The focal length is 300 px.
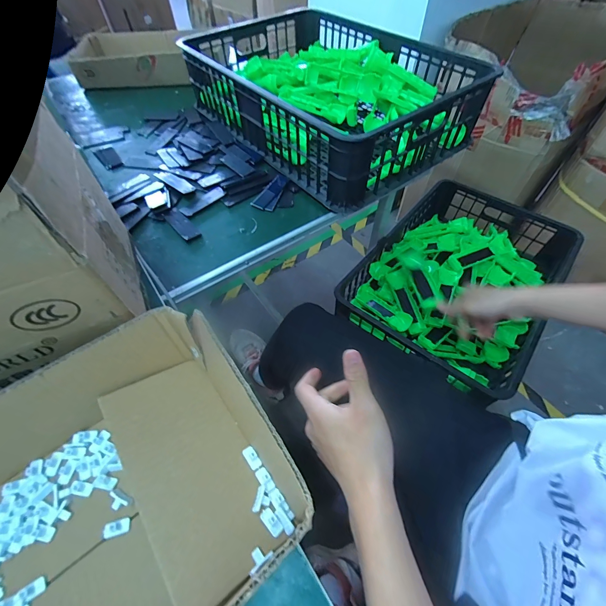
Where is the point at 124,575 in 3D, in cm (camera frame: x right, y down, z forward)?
(-14.3, 21.8, 24.2)

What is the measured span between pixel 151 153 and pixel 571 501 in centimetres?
87.7

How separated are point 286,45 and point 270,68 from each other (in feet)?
0.312

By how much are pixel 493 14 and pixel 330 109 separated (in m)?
1.097

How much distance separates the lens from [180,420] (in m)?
0.293

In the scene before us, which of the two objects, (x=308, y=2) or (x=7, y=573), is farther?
(x=308, y=2)

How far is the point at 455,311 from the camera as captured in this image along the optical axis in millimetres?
547

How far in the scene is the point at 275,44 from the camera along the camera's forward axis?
2.720 feet

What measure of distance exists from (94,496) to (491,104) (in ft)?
4.503

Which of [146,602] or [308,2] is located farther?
[308,2]

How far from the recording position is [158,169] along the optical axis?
2.068 ft

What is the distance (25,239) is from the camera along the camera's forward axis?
0.200 meters

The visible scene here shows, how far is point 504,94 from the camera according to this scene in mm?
969

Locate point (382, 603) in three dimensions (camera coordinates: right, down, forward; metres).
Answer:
(0.054, 0.202, 0.203)

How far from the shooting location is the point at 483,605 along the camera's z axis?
29.7cm

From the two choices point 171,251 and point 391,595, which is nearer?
point 391,595

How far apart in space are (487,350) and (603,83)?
95.9 centimetres

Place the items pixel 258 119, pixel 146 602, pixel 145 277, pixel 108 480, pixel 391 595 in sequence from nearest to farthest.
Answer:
pixel 391 595 < pixel 146 602 < pixel 108 480 < pixel 145 277 < pixel 258 119

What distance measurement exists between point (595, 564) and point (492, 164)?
4.080 ft

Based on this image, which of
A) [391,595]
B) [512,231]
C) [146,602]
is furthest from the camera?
[512,231]

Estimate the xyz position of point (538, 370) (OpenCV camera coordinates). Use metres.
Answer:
(0.916, 0.261, 1.177)

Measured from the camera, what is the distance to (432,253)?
0.845 metres

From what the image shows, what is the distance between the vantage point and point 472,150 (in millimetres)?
1114
